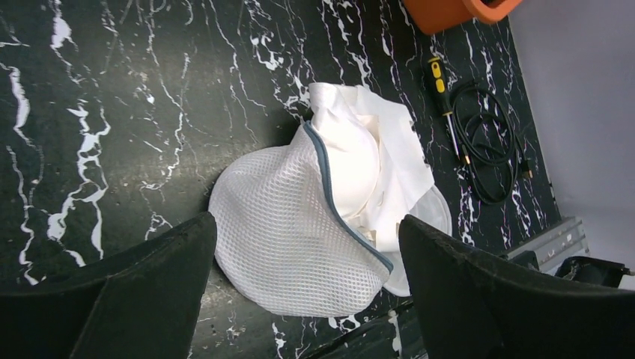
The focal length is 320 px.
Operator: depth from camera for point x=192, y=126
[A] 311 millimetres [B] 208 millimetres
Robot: A
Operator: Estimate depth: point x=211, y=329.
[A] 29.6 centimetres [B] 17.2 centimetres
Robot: A
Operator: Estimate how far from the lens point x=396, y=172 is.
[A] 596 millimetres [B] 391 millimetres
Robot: B
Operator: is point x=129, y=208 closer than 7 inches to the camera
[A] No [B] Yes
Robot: A
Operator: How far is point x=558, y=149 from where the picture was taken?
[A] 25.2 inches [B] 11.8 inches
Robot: A
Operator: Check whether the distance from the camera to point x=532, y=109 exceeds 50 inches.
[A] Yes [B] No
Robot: B
